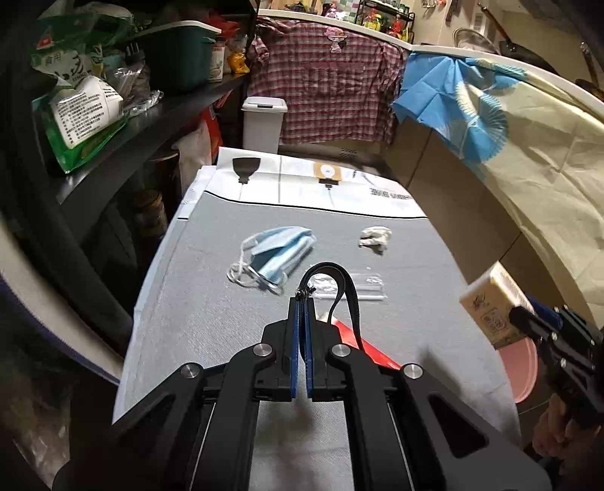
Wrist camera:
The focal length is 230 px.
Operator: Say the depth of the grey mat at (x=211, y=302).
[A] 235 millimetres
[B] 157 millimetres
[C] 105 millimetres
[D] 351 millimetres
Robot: A
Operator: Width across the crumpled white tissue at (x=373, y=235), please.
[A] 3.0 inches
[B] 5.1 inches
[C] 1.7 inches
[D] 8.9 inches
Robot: C
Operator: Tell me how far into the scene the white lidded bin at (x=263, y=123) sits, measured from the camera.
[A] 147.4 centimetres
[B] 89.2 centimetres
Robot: B
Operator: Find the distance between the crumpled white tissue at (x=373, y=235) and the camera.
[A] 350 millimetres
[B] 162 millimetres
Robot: A
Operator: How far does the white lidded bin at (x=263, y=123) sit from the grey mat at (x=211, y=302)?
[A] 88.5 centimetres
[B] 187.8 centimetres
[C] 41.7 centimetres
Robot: A
